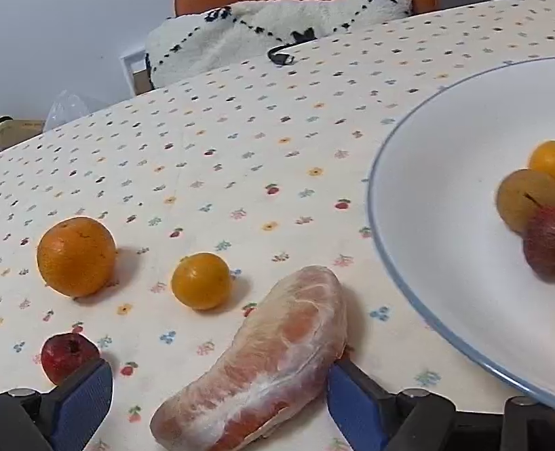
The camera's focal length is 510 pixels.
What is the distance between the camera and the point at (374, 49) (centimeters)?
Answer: 40.3 cm.
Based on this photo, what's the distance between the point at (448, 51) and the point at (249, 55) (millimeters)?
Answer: 475 mm.
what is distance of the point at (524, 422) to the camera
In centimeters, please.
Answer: 8.0 cm.
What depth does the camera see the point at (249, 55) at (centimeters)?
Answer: 77.9 cm.
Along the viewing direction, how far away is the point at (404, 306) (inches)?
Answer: 7.3 in.
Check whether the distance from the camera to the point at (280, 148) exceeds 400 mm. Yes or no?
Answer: No.
